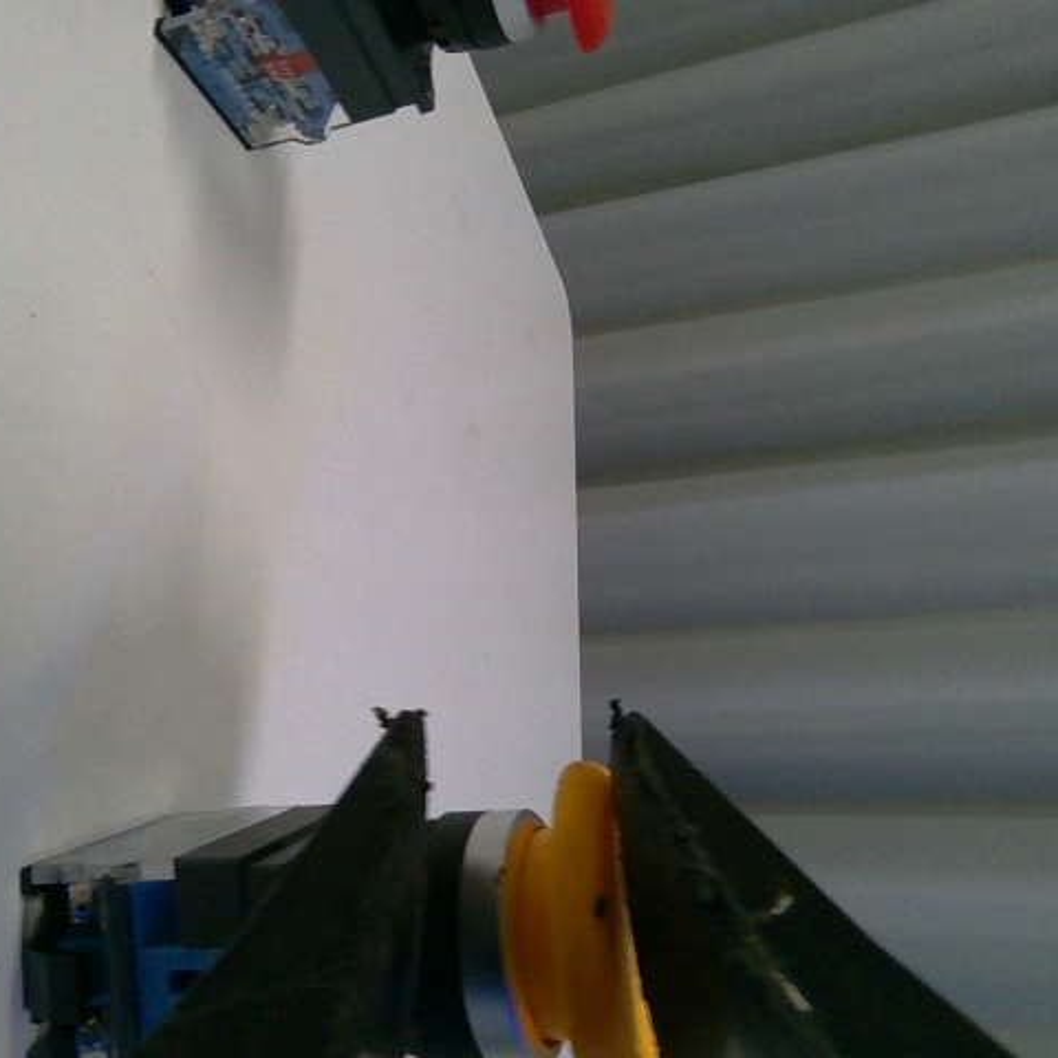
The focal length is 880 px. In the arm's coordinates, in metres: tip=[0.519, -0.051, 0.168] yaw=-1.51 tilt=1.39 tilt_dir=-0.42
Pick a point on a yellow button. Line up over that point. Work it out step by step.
Yellow button: at (571, 918)
Going straight down, the gripper lands at: (29, 785)
Offset right in the image ~ -0.003 m
Offset up in the image ~ -0.021 m
Image right, in the arm's axes = (cos(yaw), sin(yaw)) = (cos(-1.51), sin(-1.51)) = (0.061, -0.998)
Image up, in the arm's axes = (-sin(yaw), cos(yaw)) = (0.998, 0.061)
Move = offset right * image right + offset up * image up = -0.003 * (0.061, -0.998) + (-0.021) * (0.998, 0.061) = (-0.021, 0.002) m
Goal = tip + move = (0.519, -0.051) + (-0.021, 0.002) = (0.498, -0.049) m
Length of the move = sqrt((-0.021)**2 + 0.002**2) = 0.021 m
Lined up before moving (within 0.02 m)? 0.021 >= 0.02, so no
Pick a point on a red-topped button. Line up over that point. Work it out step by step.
Red-topped button: at (362, 56)
Going straight down, the gripper lands at: (29, 785)
Offset right in the image ~ -0.015 m (measured in the arm's xy plane; from this camera angle, the point appears right of the landing spot)
Offset up in the image ~ 0.122 m
Image right, in the arm's axes = (cos(yaw), sin(yaw)) = (cos(-1.51), sin(-1.51)) = (0.061, -0.998)
Image up, in the arm's axes = (-sin(yaw), cos(yaw)) = (0.998, 0.061)
Move = offset right * image right + offset up * image up = -0.015 * (0.061, -0.998) + 0.122 * (0.998, 0.061) = (0.121, 0.022) m
Goal = tip + move = (0.519, -0.051) + (0.121, 0.022) = (0.640, -0.029) m
Length of the move = sqrt(0.121**2 + 0.022**2) = 0.123 m
Lined up before moving (within 0.02 m)? 0.123 >= 0.02, so no
